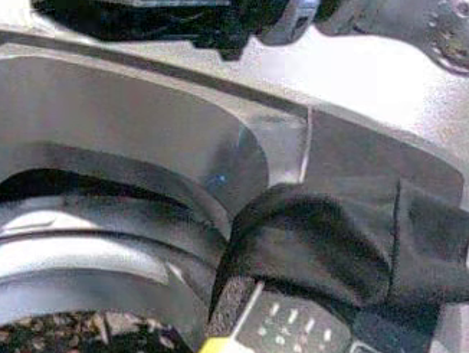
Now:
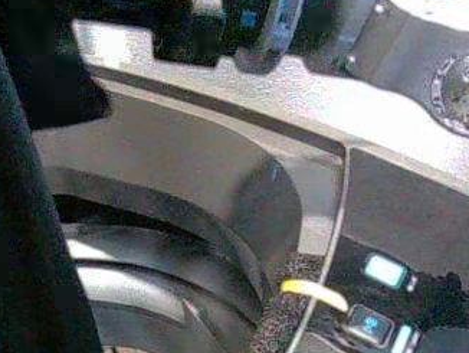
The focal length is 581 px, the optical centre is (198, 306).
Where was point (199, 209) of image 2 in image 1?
[177, 175]
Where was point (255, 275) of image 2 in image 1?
[229, 233]
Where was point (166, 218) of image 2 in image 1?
[147, 186]
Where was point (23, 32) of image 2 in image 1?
moved
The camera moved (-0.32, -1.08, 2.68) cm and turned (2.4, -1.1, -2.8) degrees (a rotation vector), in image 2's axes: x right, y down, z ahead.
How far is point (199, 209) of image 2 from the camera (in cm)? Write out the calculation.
Match in image 1: (177, 175)
Lens distortion: small
Without the rotation = (177, 175) rotated by (-2.4, 1.1, 2.8) degrees = (194, 200)
Disparity in y = 200 − 209 = -9 px, too small to triangulate
Estimated depth ≈ 38.9 cm
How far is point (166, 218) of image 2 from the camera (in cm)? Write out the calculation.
Match in image 1: (147, 186)
Lens distortion: small
Without the rotation = (147, 186) rotated by (-2.4, 1.1, 2.8) degrees = (164, 209)
Disparity in y = 209 − 218 = -9 px, too small to triangulate
Estimated depth ≈ 40.9 cm
